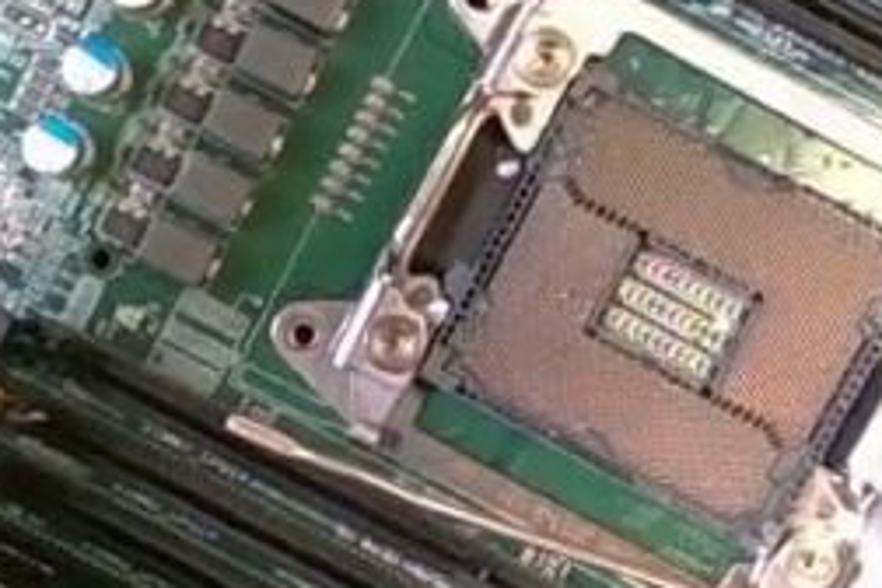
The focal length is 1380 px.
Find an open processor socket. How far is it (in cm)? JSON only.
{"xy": [666, 306], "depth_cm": 20.5}
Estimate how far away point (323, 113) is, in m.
0.20
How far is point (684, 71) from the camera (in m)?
0.20
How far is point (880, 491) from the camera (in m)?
0.20
